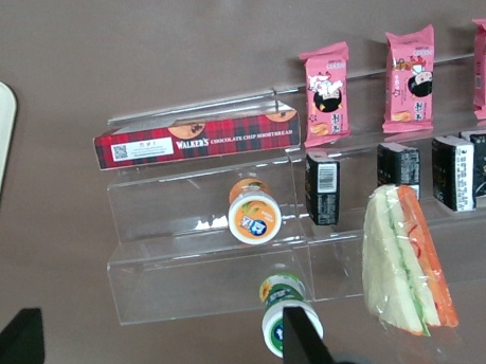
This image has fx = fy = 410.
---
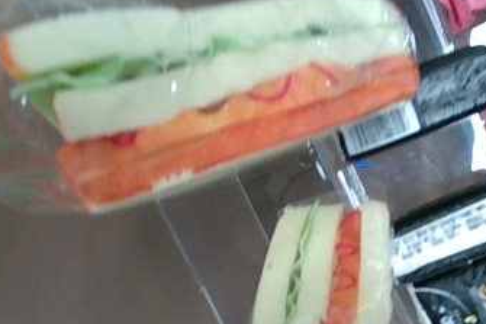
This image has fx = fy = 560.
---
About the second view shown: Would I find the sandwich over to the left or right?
left
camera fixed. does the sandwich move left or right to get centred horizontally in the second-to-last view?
left
